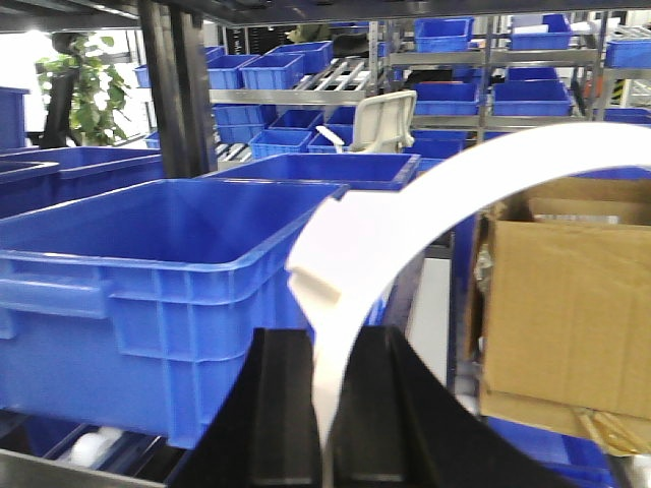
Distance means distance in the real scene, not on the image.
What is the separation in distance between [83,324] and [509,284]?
0.357 m

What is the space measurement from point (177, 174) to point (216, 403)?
2.331ft

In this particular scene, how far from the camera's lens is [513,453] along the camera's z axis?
0.074m

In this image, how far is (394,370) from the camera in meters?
0.099

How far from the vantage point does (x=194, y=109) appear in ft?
3.303

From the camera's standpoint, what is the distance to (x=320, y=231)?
11.2 centimetres

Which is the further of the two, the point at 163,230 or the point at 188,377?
the point at 163,230

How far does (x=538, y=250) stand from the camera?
0.420 metres

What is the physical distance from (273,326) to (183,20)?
0.681m

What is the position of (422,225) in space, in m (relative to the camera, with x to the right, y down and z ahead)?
(0.020, -0.001, 0.102)

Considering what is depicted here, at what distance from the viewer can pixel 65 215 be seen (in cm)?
61.3

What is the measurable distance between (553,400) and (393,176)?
770mm

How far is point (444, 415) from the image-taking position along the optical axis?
0.276ft

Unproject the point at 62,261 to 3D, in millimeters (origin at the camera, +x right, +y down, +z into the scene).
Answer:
(-204, 26, 401)

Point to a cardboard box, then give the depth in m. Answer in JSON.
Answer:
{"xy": [559, 295], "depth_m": 0.422}

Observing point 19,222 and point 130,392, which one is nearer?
point 130,392

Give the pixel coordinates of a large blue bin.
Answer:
[132,255]

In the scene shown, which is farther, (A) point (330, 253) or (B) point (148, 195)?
(B) point (148, 195)

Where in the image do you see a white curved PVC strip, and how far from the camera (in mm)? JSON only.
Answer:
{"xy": [407, 218], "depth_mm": 103}

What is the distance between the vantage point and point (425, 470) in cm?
7.3
